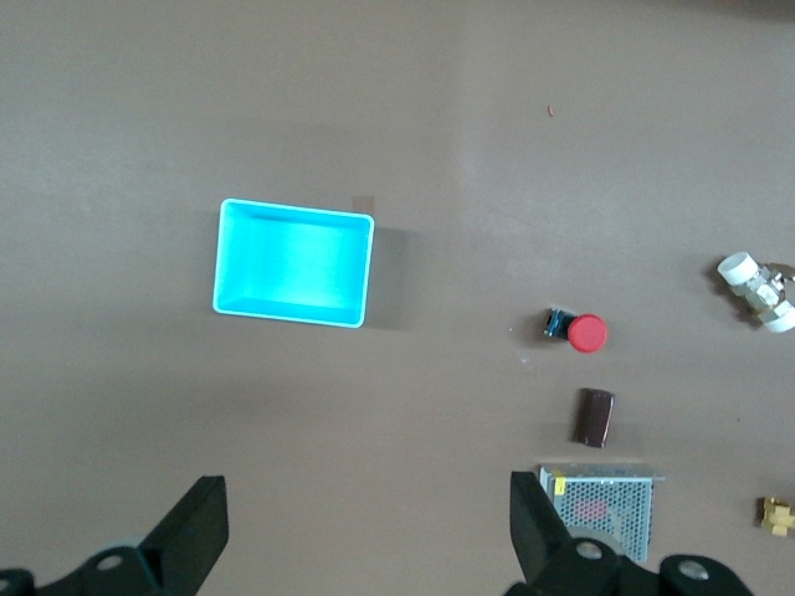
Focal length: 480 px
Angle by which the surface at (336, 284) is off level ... 1 degree
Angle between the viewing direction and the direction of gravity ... 6 degrees
